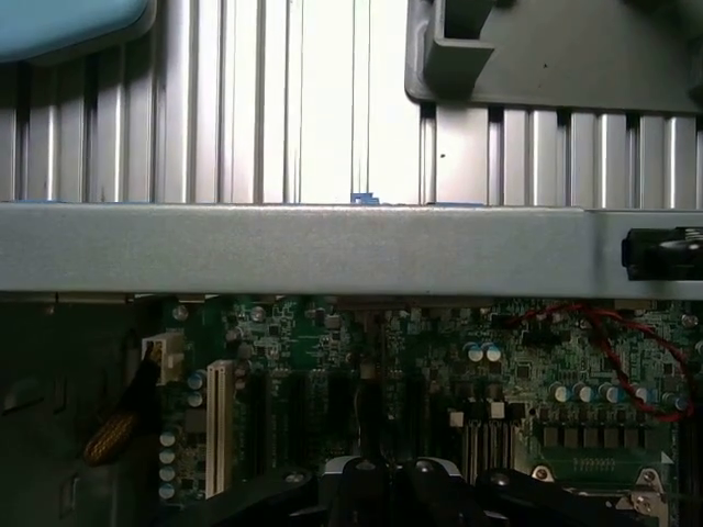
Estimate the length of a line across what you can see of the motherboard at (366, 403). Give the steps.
Physical size ≈ 26.1 cm
Opposite edges: (161, 396), (651, 415)
Size in the image = √((651 − 161)² + (415 − 396)²) = 490 px
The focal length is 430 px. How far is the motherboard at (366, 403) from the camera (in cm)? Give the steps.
Distance from the camera = focal length × physical size ÷ size in the image = 430 × 26.1 ÷ 490 = 22.9 cm
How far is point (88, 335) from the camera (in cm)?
18.1
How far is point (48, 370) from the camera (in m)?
0.158
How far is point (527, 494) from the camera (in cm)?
9.3
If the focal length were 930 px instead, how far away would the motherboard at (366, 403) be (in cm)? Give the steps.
Distance from the camera = focal length × physical size ÷ size in the image = 930 × 26.1 ÷ 490 = 49.5 cm
